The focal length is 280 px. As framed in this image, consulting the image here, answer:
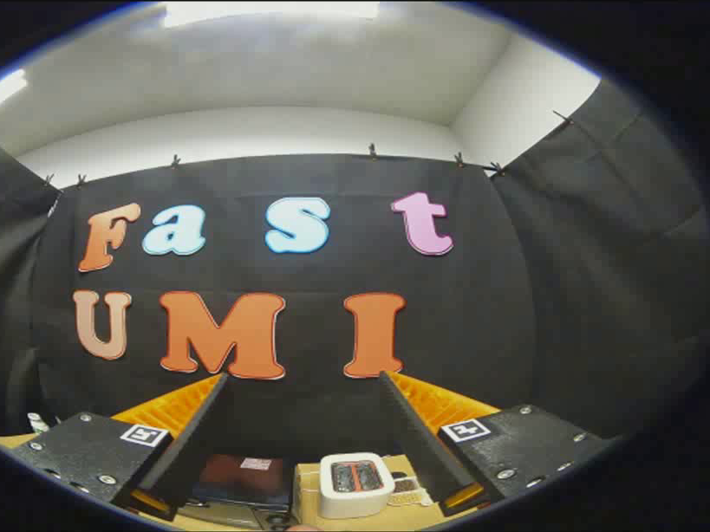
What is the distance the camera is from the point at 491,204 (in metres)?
1.111

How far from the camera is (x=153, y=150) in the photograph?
5.247 ft

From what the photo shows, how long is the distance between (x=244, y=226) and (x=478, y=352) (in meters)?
0.943

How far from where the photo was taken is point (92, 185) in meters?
0.831

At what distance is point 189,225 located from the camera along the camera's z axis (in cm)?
84.7

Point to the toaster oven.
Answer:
[243,480]

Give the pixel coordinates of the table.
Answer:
(383, 518)

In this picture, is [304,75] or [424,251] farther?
[304,75]

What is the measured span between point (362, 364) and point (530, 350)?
2.309 feet

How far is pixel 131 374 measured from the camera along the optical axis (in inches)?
25.35

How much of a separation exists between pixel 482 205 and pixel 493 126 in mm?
1237

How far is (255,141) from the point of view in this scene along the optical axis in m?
1.795

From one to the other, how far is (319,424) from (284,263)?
0.580 meters

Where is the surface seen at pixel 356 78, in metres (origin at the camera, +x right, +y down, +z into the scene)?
(0.099, -1.674, 1.756)

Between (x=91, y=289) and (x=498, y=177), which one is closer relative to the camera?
(x=91, y=289)

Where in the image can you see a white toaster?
(355, 483)

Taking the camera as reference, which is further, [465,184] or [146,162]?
[146,162]

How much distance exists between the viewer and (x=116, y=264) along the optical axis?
2.475 ft

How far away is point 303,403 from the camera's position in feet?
2.384

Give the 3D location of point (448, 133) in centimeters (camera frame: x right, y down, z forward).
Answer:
(91.7, -138.6, 227.0)
